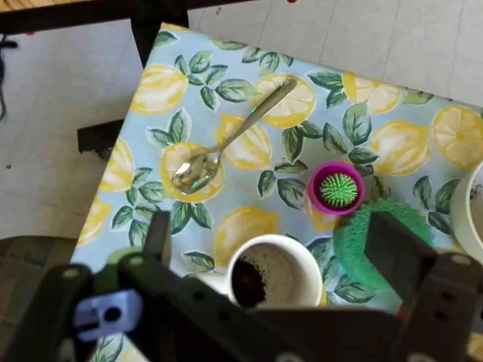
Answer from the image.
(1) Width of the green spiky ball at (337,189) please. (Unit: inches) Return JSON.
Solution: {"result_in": 1.6}
